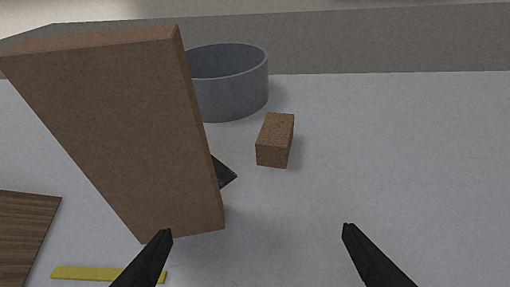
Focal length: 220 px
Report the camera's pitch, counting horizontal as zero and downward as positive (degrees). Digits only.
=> 40
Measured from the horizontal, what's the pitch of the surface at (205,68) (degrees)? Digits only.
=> 90
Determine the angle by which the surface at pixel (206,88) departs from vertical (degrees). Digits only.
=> 0
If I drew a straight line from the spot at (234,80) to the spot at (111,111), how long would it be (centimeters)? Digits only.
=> 20.0
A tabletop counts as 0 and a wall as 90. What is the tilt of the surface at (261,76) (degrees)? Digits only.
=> 90
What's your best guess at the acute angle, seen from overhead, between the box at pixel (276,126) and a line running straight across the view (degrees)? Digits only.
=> 75
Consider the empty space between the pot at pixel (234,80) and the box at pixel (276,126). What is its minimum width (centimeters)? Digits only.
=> 5.1
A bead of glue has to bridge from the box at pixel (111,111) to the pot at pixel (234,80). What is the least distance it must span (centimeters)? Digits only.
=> 14.4
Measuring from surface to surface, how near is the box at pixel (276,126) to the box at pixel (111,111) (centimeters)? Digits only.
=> 6.2
